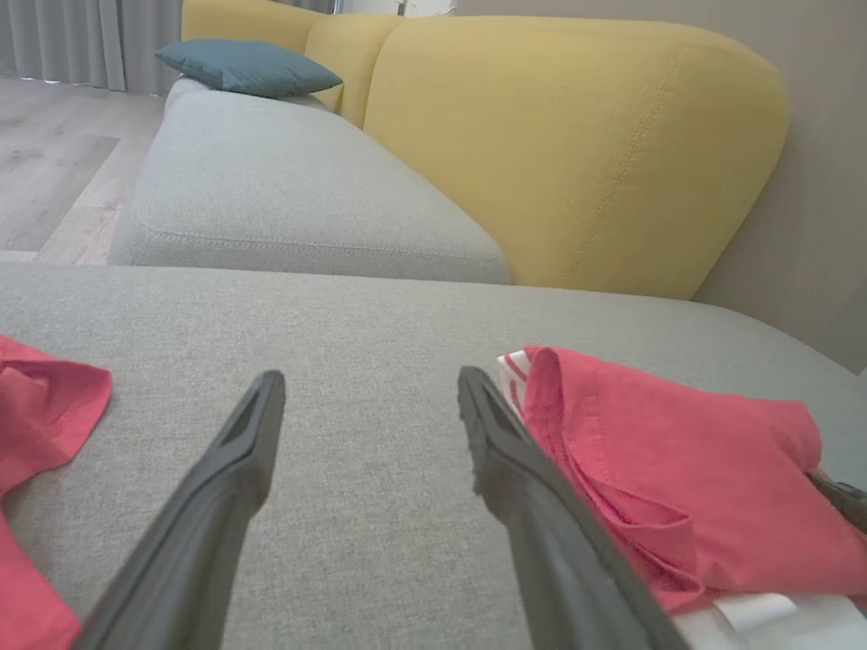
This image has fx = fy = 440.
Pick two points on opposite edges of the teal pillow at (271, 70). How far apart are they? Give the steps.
Real size: about 65.5 cm
Edge pixels: (156, 52), (341, 81)
Size in pixels = sqrt((341 - 156)^2 + (81 - 52)^2) = 187 px
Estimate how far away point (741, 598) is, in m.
0.167
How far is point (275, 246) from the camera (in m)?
0.538
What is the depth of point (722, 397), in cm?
24.2
